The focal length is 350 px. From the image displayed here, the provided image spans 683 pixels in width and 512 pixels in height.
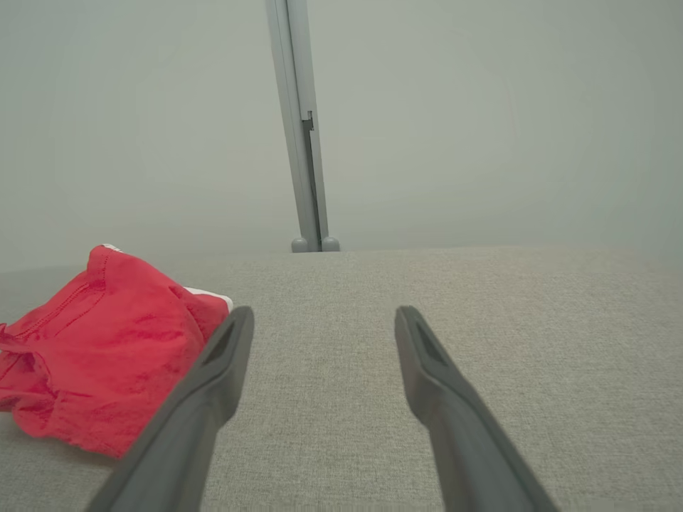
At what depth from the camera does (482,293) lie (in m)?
0.362

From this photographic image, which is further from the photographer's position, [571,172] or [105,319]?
[571,172]

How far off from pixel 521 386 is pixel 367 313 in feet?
0.460

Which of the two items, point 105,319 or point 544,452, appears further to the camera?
point 105,319

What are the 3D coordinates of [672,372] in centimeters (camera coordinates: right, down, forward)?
(24.4, 8.6, 26.0)

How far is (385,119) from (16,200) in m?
0.914

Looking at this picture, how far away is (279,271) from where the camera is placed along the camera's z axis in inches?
17.17

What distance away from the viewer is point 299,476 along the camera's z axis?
0.665ft

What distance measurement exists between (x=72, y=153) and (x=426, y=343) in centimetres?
95.1

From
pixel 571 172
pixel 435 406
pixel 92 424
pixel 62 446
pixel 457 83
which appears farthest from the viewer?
pixel 571 172

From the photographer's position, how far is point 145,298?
0.903 feet

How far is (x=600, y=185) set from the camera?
713mm

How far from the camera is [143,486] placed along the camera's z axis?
5.1cm

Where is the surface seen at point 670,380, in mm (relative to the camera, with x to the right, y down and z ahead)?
(237, 90, 254)

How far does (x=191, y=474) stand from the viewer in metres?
0.058

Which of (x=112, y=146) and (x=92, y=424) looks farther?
(x=112, y=146)

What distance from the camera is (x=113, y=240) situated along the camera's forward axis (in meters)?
0.856

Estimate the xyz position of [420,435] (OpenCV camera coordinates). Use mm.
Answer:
(50, 116, 222)

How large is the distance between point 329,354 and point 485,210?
584mm

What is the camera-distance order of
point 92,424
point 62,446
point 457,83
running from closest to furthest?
1. point 92,424
2. point 62,446
3. point 457,83

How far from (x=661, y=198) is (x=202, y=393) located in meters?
0.922

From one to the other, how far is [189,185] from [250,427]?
67.2 cm

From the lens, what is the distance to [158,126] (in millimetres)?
721
